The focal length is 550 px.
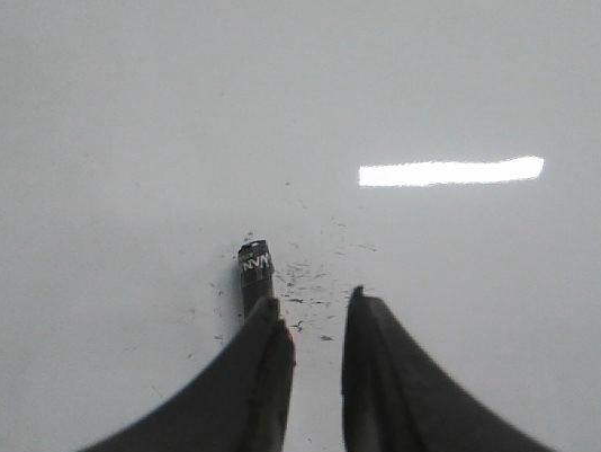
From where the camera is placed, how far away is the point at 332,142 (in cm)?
34.6

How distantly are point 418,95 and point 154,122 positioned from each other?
16.6 cm

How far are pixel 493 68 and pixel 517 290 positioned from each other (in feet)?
0.461

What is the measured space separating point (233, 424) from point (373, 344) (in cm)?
3.7

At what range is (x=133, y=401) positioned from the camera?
35.9cm

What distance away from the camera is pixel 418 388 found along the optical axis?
8.3 centimetres

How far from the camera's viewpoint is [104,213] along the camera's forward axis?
0.353 m

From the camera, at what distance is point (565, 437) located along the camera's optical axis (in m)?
0.351

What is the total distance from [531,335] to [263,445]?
30.9 centimetres

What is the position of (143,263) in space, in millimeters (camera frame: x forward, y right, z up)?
(354, -99, -23)

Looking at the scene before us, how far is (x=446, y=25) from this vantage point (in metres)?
0.339

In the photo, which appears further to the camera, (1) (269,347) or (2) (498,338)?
(2) (498,338)

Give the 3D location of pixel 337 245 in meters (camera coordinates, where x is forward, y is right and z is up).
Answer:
(0.350, 0.023, -0.012)

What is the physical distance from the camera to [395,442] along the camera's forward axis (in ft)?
0.254

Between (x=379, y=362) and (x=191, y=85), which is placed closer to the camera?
(x=379, y=362)

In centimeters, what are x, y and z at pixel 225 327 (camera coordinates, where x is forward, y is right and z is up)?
(35.5, -4.7, -6.4)

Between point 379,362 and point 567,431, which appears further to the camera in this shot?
point 567,431

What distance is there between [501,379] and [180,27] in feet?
0.980

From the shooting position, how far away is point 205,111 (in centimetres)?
34.8

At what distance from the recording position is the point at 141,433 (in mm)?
70

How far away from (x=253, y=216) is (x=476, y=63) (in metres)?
0.170
